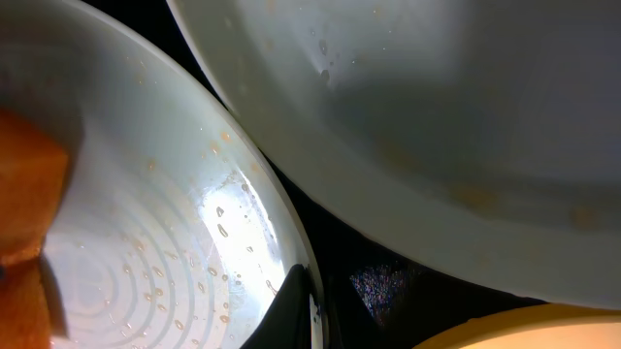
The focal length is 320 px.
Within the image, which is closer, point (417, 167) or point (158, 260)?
point (417, 167)

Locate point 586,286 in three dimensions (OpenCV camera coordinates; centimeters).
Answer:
(6.3, 2.6, 7.1)

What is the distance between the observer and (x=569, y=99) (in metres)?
0.07

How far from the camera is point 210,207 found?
98mm

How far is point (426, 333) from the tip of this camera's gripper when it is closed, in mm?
43

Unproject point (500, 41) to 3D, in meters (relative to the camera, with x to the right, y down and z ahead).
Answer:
(0.045, -0.031, 0.073)

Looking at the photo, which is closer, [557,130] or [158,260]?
[557,130]

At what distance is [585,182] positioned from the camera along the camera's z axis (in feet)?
0.26

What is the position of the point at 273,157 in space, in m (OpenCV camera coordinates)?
(-0.009, -0.004, 0.083)

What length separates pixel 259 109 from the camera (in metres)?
0.08

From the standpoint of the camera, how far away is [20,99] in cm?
9.8

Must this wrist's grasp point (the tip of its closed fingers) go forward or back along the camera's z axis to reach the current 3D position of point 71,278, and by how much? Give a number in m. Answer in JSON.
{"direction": "forward", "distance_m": 0.022}

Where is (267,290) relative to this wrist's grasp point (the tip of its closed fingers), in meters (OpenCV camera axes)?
(-0.013, 0.003, 0.007)

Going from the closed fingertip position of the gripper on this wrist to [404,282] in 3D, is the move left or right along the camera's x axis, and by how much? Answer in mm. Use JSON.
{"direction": "right", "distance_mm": 30}

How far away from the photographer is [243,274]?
0.335 feet

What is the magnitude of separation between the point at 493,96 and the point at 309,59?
47 millimetres

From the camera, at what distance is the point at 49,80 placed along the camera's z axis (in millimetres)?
95

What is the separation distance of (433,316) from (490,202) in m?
0.04

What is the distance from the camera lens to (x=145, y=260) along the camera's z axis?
0.11 meters

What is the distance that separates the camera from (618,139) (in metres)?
0.07

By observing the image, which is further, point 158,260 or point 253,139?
point 158,260

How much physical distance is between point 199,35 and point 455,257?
3.27 inches

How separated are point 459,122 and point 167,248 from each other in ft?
0.32

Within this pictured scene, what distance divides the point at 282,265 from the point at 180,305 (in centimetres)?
4.4
